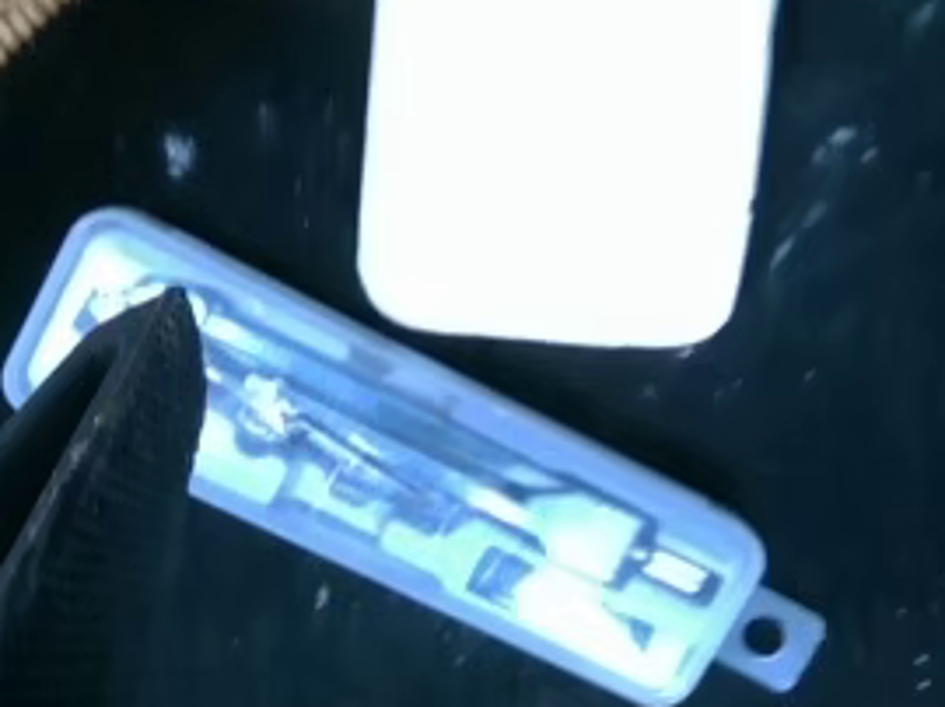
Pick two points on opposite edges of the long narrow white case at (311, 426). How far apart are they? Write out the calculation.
True span ≈ 14.7 cm
Edges: (39, 290), (800, 670)
Span in pixels = √((800 - 39)² + (670 - 290)²) = 851 px
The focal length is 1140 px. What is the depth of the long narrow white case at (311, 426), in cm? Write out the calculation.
Depth = focal length · true span / span in pixels = 1140 · 14.7 / 851 = 19.7 cm
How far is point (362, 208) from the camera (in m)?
0.19
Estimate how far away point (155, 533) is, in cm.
10.7
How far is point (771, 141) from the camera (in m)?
0.19
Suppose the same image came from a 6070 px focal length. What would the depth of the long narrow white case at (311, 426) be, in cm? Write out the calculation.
Depth = focal length · true span / span in pixels = 6070 · 14.7 / 851 = 104.9 cm
